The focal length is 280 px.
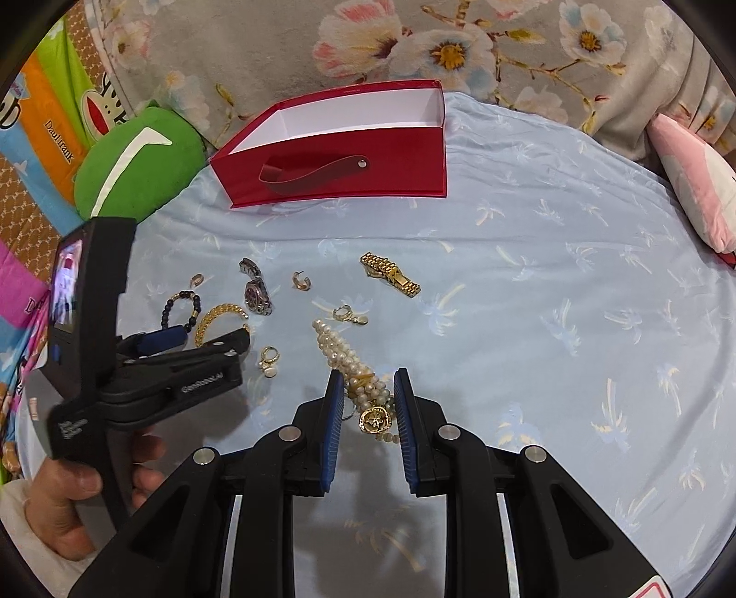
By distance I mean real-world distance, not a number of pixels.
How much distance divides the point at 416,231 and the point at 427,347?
13.9 centimetres

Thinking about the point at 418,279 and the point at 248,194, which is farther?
the point at 248,194

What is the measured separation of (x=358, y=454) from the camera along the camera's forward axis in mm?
160

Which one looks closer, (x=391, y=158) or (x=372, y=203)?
(x=391, y=158)

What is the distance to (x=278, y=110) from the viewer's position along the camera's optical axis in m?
0.452

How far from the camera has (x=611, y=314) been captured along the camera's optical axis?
0.625ft

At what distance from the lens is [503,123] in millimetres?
399

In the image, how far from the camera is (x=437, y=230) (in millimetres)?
285

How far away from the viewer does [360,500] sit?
5.56 inches

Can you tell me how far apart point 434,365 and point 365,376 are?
0.081m

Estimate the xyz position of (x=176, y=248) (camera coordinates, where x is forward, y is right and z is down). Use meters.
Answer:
(0.346, -0.287, -0.090)

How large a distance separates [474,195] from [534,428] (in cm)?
28.0

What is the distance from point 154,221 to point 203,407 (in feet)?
1.556

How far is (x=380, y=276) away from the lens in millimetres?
250

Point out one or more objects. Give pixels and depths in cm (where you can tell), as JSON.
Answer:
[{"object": "pearl strand", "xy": [343, 352]}, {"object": "open red box", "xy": [341, 152], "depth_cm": 29.8}]

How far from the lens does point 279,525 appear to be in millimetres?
43

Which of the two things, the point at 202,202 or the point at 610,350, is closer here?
the point at 610,350

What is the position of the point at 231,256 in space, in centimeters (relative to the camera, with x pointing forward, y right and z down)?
(30.1, -16.2, -6.2)
